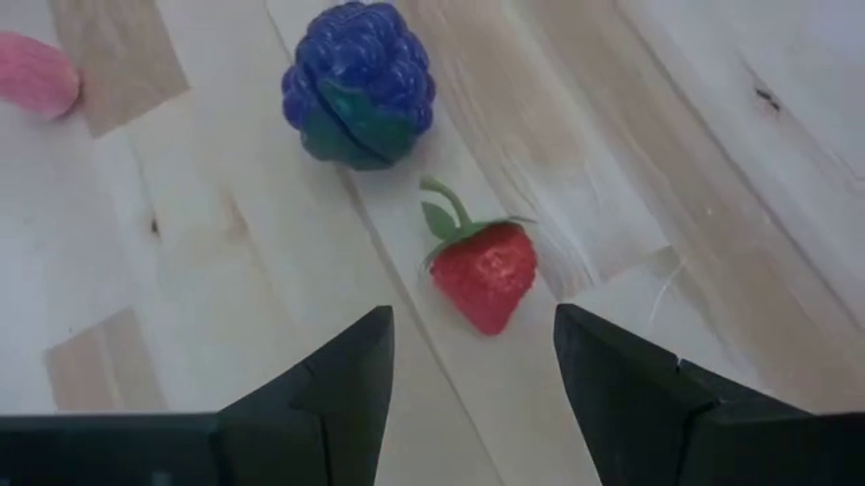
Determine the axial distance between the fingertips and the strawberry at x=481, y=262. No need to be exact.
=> around 2 cm
